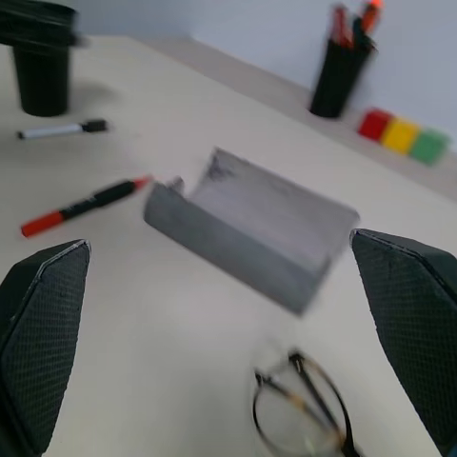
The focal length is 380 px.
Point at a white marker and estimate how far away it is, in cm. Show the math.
Location: (60, 129)
Opposite edges: (17, 133), (108, 124)
Apparent span = √((108 − 17)² + (133 − 124)²) = 91 px
True span ≈ 10.4 cm
Distance = focal length × true span ÷ apparent span = 380 × 10.4 ÷ 91 = 43.4 cm
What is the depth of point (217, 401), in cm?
21.1
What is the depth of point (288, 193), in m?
0.348
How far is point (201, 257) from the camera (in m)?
0.307
